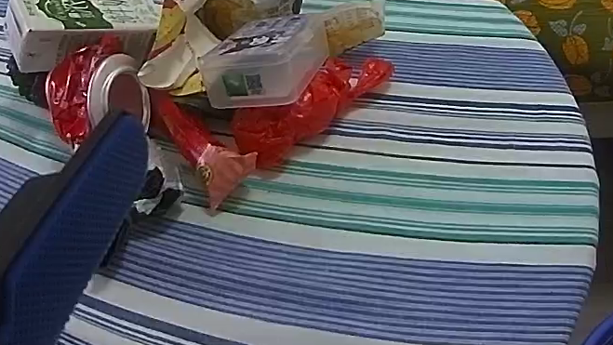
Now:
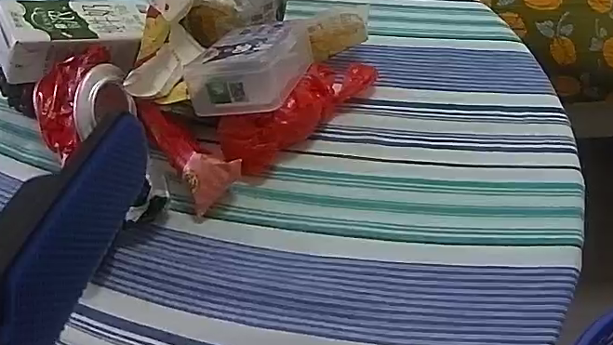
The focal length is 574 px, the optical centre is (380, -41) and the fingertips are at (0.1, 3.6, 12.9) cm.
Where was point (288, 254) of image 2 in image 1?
[303, 249]
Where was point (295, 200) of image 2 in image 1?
[310, 195]
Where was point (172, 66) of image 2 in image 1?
[187, 58]
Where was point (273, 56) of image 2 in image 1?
[290, 49]
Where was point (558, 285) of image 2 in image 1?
[572, 284]
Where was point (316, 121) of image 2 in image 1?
[332, 115]
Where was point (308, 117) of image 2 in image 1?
[323, 111]
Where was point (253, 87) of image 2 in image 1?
[270, 80]
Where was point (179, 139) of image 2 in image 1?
[193, 132]
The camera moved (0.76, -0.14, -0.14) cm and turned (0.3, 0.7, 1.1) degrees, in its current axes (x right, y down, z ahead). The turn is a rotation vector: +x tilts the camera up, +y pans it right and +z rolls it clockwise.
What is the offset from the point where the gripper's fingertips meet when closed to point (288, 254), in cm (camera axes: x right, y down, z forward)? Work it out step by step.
In image 1: (303, 249)
Lens distortion: too large to triangulate
Estimated depth ≈ 27.9 cm
Right of the camera ≈ -5.0 cm
Down from the camera ≈ 16.0 cm
Offset = (right, down, depth) − fingertips = (-5.0, 16.0, 27.9) − (0.1, 3.6, 12.9) = (-5.1, 12.4, 15.0) cm
Between the fingers? no
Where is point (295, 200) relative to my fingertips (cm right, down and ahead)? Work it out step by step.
In image 1: (310, 195)
Lens distortion: too large to triangulate
Estimated depth ≈ 31.6 cm
Right of the camera ≈ -5.1 cm
Down from the camera ≈ 14.3 cm
Offset = (right, down, depth) − fingertips = (-5.1, 14.3, 31.6) − (0.1, 3.6, 12.9) = (-5.2, 10.7, 18.7) cm
Between the fingers? no
